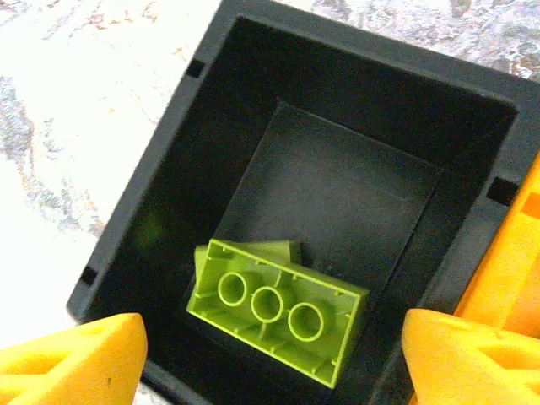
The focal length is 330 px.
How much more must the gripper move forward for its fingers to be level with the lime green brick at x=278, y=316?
approx. 3.6 cm
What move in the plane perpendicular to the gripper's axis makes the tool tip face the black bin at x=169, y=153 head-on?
left by 4.0 cm, up by 3.5 cm
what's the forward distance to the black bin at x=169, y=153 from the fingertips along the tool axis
approx. 5.3 cm
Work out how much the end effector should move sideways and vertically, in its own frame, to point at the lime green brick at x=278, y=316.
right by 0.2 cm, down by 3.1 cm
